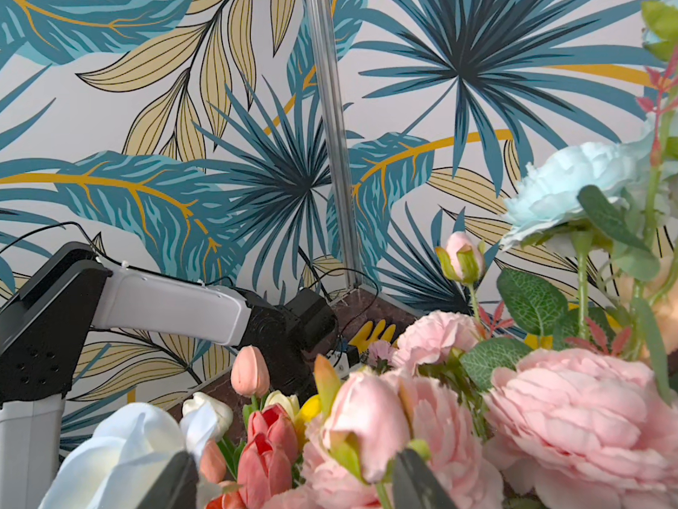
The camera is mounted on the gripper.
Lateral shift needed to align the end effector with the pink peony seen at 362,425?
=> right: 2.0 centimeters
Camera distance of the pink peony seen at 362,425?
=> 12.1 centimeters
